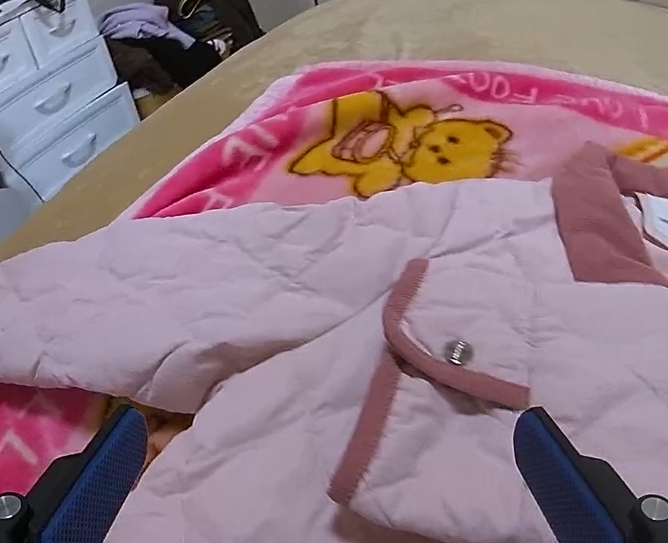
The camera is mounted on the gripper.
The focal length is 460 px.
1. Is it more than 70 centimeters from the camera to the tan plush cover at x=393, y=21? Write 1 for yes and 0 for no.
1
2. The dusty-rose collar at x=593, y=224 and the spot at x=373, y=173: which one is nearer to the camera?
dusty-rose collar at x=593, y=224
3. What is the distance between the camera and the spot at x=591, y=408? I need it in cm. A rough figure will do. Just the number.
17
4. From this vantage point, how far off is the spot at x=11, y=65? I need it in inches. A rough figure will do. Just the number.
38
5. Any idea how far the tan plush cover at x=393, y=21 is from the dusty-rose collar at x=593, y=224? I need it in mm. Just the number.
867
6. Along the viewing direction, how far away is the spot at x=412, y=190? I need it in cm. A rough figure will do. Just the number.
34
